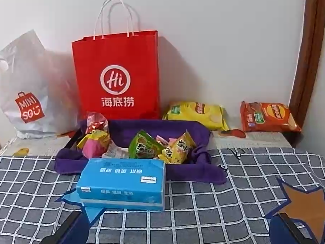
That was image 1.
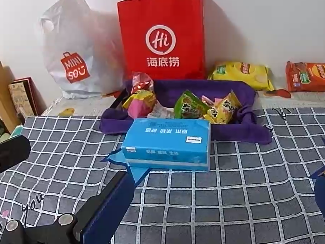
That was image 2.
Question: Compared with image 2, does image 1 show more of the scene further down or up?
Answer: up

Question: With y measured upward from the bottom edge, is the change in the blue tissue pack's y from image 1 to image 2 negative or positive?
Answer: positive

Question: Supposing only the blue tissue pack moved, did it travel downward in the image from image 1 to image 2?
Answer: no

